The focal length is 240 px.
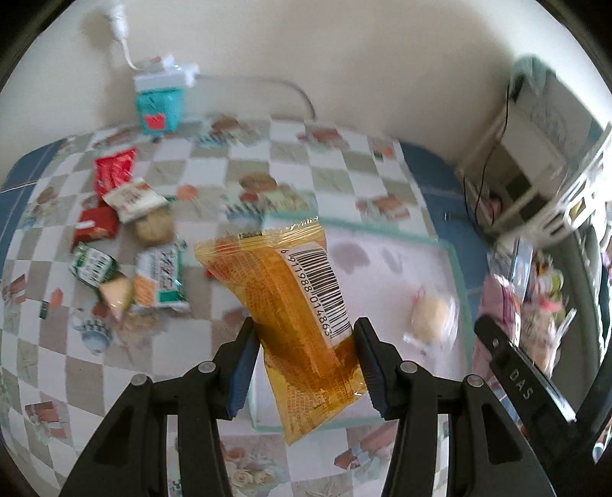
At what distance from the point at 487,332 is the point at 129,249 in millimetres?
382

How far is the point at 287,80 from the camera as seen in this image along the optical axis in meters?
0.347

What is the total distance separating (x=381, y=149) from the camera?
1.434 ft

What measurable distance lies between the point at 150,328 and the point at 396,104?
1.949ft

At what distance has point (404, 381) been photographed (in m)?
0.068

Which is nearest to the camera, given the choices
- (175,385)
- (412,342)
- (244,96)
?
(175,385)

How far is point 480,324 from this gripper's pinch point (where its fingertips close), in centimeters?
14.6

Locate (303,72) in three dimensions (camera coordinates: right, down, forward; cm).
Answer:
(-0.3, -35.7, 33.4)

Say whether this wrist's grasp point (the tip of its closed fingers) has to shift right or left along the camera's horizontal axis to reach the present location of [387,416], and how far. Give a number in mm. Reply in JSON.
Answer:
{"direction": "right", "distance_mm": 28}

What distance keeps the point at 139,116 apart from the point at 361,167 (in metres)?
0.423

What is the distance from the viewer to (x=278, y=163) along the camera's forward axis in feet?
1.144

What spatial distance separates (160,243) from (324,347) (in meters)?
0.231

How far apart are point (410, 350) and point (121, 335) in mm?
340

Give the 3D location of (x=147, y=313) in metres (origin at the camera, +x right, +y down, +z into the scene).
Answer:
(-0.170, 0.055, 0.209)

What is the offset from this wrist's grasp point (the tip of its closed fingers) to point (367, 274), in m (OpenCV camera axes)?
(0.080, -0.020, 0.163)

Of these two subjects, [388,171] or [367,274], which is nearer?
[367,274]

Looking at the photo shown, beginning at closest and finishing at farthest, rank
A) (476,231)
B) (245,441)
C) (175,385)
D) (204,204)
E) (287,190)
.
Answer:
(175,385)
(245,441)
(204,204)
(287,190)
(476,231)

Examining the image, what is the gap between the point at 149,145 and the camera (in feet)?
1.026

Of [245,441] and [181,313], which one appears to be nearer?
[245,441]

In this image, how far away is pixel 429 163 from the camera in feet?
1.584

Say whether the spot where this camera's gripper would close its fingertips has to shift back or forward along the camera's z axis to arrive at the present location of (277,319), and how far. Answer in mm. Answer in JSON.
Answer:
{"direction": "back", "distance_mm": 33}

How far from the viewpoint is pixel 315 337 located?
9.5 cm

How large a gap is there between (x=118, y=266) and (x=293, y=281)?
249mm

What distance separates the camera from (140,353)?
0.188 meters

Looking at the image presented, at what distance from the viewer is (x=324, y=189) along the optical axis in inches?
13.56

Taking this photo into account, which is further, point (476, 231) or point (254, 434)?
point (476, 231)

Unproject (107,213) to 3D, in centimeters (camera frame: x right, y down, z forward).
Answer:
(-25.2, -6.3, 21.6)
